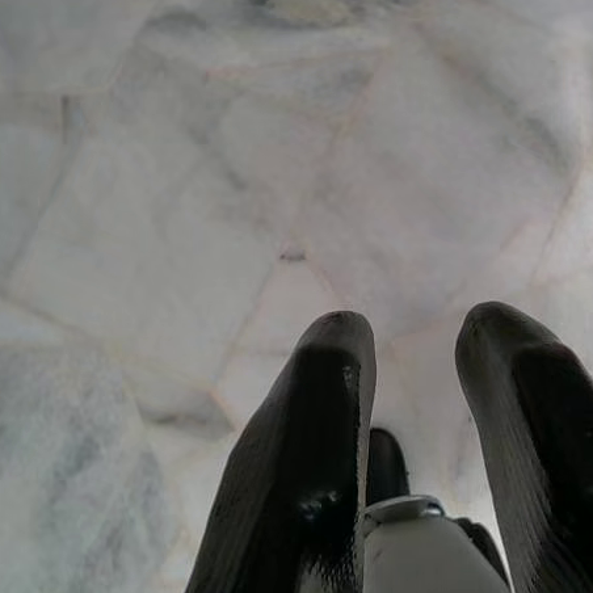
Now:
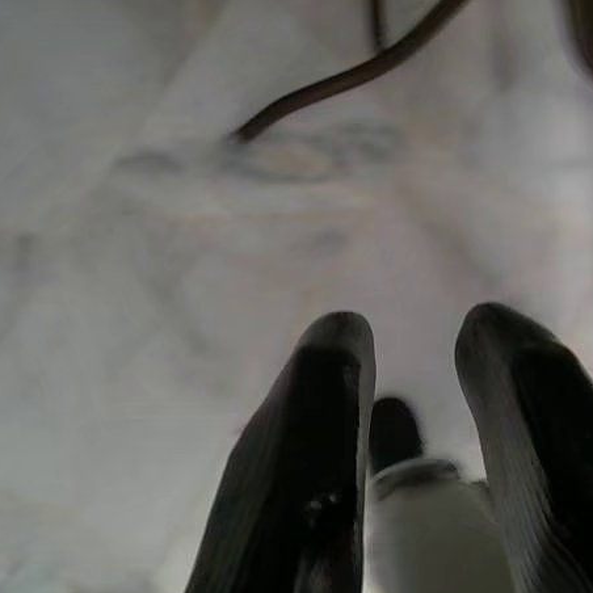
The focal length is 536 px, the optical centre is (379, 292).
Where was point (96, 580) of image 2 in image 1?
[160, 394]
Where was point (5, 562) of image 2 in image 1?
[76, 382]
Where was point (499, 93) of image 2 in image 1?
out of view
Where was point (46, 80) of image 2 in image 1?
out of view
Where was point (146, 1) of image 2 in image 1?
out of view
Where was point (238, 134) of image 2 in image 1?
out of view
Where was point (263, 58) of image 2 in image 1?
out of view
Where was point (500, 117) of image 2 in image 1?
out of view
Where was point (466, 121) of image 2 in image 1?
out of view
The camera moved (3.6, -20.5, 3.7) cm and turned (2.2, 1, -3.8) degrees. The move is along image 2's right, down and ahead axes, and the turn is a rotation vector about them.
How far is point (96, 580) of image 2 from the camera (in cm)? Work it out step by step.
In image 1: (160, 394)
Lens distortion: small
Corrected for the turn = (160, 394) rotated by (-2.2, -1, 3.8) degrees = (140, 401)
Disparity in y = 401 - 580 = -179 px
Pixels from centre = 401 - 292 = 109 px
Depth = (focal length · move down - pixels from centre · move ahead) / disparity = (536 · (-20.5) - 109 · 3.7) / (-179) = (-10988 - 403.3) / (-179) = -11391.3 / (-179) = 63.6 cm
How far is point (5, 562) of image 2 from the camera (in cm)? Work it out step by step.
In image 1: (76, 382)
Lens distortion: small
Corrected for the turn = (76, 382) rotated by (-2.2, -1, 3.8) degrees = (55, 383)
Disparity in y = 383 - 562 = -179 px
Pixels from centre = 383 - 292 = 91 px
Depth = (focal length · move down - pixels from centre · move ahead) / disparity = (536 · (-20.5) - 91 · 3.7) / (-179) = (-10988 - 336.7) / (-179) = -11324.7 / (-179) = 63.3 cm
